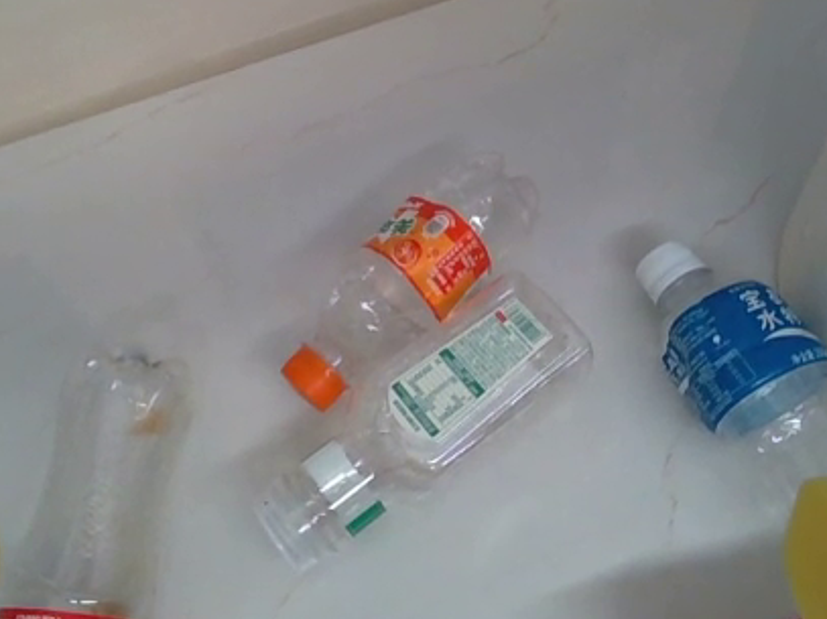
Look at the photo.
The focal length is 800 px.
Question: Can you tell me if the orange-label bottle at 425,256 is right or left of the blue-label bottle at 730,358 in this shot?
Answer: left

Question: Answer right or left: where is the white-label bottle at 425,398 relative to the blue-label bottle at 730,358 in the photo?
Answer: left

Question: The orange-label bottle at 425,256 doesn't move. Which direction in the frame, up or down, does the white-label bottle at 425,398 have to travel to reach it?
Answer: up

